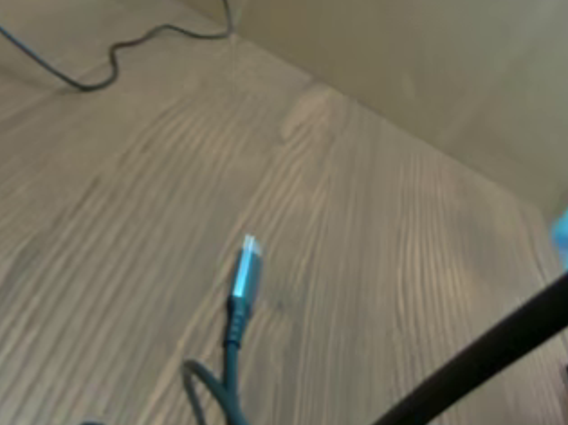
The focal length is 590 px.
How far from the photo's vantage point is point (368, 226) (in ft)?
2.070

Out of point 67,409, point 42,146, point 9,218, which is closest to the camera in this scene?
point 67,409

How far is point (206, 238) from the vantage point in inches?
18.99

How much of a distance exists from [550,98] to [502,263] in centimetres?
29.7

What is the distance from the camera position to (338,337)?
18.21 inches

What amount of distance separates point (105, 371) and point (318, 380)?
0.503 ft

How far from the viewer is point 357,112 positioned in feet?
2.890

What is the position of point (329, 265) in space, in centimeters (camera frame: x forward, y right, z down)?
(53.7, 4.1, 4.9)

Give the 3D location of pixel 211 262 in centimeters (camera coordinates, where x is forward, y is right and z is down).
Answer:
(46.3, -5.7, 4.0)

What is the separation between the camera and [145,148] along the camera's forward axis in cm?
54.3

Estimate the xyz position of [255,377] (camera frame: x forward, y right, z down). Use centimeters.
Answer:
(39.0, -2.0, 11.1)

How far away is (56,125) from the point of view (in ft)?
1.657

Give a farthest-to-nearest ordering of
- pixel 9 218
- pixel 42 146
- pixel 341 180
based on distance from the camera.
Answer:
pixel 341 180 > pixel 42 146 > pixel 9 218

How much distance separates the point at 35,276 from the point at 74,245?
42 mm

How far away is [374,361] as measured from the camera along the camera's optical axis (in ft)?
1.514

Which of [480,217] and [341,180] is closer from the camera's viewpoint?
[341,180]

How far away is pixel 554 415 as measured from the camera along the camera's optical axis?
0.520 m

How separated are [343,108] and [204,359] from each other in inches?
22.20

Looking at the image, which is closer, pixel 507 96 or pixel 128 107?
pixel 128 107

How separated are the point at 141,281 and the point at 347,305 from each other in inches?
7.20

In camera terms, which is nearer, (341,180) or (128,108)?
(128,108)

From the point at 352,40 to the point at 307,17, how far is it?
7.4 centimetres

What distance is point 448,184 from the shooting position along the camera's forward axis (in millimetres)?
834
